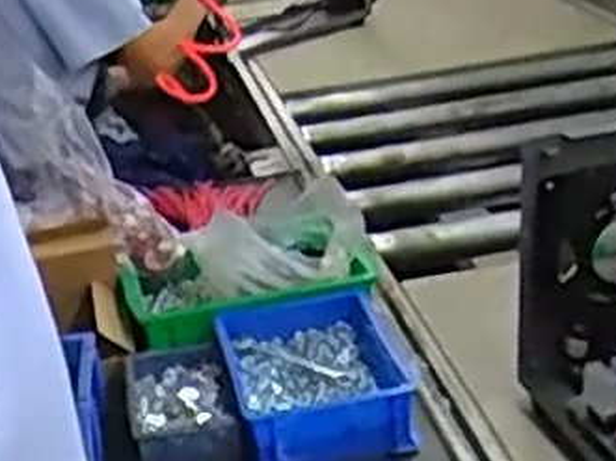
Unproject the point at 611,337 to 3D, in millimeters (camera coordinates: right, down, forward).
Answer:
(263, 94, 1080)

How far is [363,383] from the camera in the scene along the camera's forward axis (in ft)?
3.592

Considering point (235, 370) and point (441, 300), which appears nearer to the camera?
point (235, 370)

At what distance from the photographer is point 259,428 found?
101.5cm

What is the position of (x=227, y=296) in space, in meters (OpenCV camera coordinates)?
(-0.082, 0.067, 1.218)

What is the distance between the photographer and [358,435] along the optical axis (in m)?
1.049

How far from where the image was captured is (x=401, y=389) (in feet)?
3.426

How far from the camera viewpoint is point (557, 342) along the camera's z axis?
3.613 feet

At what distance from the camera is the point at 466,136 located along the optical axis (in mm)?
1831

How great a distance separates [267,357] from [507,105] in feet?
3.192

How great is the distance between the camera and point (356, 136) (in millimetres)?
1912

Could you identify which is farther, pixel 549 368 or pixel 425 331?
pixel 425 331

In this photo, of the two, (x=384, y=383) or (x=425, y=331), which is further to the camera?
(x=425, y=331)

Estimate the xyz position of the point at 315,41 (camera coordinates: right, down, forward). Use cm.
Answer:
(1.2, -36.7, 237.5)

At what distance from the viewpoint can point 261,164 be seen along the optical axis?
5.884ft

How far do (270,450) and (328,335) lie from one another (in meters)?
0.176

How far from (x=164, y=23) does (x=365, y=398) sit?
1504 millimetres

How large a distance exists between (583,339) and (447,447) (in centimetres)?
15.4

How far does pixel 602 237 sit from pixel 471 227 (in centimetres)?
46.8

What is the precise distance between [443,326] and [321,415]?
0.920ft

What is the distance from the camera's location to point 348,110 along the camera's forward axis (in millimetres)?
2028
